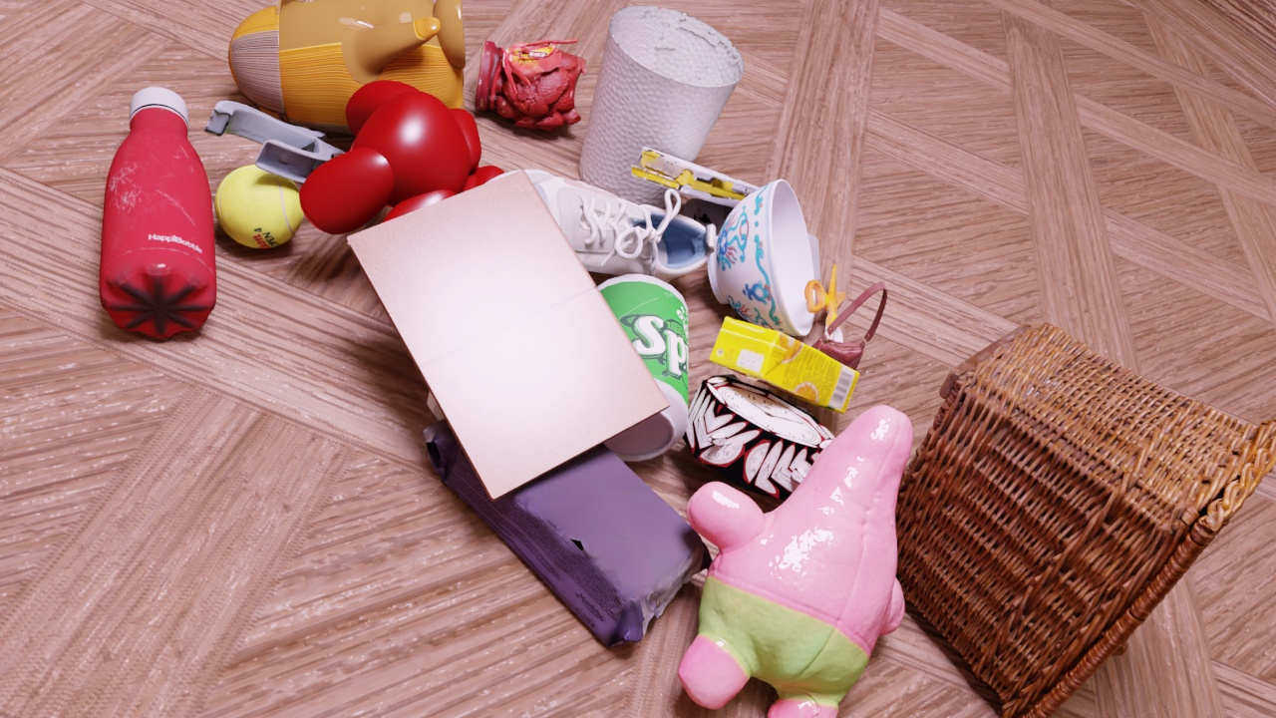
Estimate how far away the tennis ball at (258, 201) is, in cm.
72.3
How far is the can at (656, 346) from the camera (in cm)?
72.1
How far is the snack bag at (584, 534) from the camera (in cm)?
63.8
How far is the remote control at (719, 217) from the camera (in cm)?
94.1
